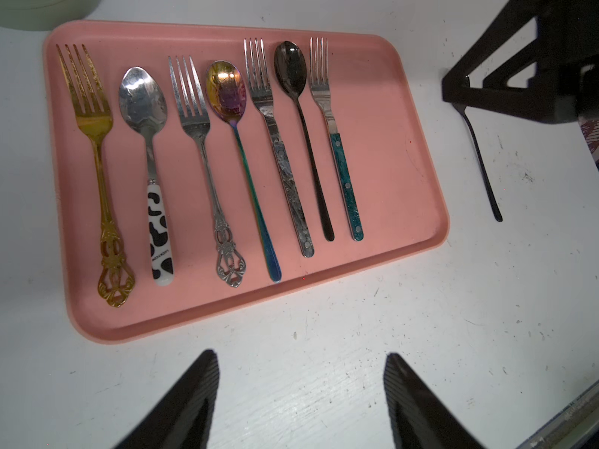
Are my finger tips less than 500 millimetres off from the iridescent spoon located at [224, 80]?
Yes.
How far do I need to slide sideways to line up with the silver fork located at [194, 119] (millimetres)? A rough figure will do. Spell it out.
Left by one hundred nine millimetres.
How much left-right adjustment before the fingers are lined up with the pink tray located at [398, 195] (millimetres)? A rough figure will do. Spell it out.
Right by one hundred sixteen millimetres.
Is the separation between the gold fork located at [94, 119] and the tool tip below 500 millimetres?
Yes.
